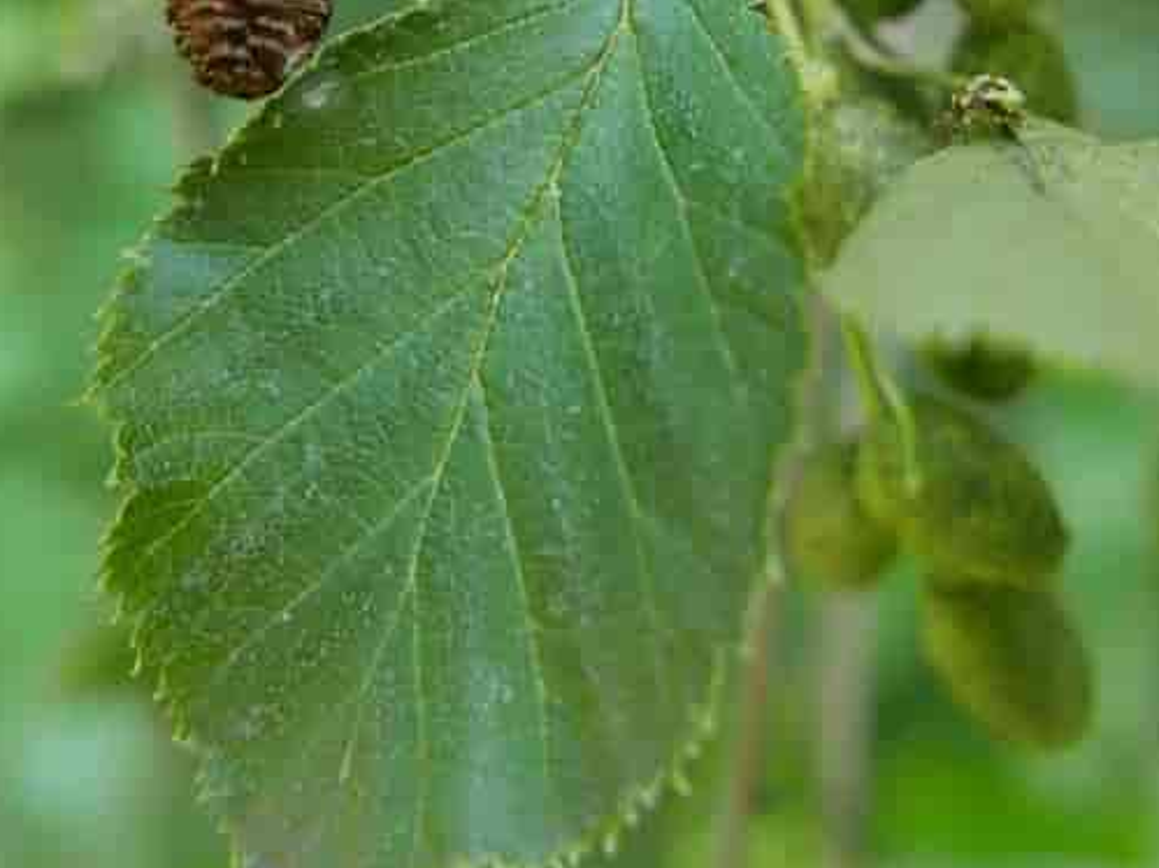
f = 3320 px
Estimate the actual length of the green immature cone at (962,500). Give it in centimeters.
1.3 cm
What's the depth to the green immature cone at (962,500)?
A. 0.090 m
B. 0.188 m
B
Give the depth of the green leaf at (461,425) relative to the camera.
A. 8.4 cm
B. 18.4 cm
B
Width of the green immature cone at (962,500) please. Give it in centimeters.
0.8 cm
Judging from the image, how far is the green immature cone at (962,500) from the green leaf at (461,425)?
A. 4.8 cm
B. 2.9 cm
B
